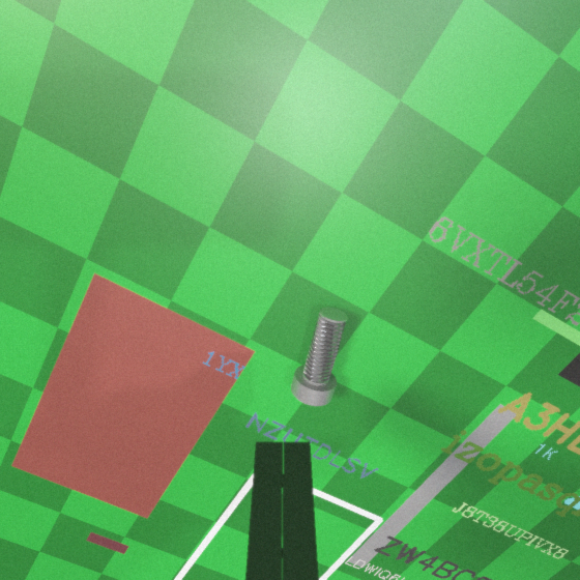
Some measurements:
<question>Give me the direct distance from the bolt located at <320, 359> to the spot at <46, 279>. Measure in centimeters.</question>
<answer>Best guess: 7.9 centimeters.</answer>
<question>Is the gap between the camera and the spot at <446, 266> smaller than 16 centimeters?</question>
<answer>Yes</answer>
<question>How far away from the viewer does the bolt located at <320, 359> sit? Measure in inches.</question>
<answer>About 5.1 inches.</answer>
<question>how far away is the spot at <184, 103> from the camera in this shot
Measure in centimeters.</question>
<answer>The depth is 11.1 centimeters.</answer>
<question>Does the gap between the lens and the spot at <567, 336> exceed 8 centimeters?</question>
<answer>Yes</answer>
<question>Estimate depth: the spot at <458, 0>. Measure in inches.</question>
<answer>It's 4.0 inches away.</answer>
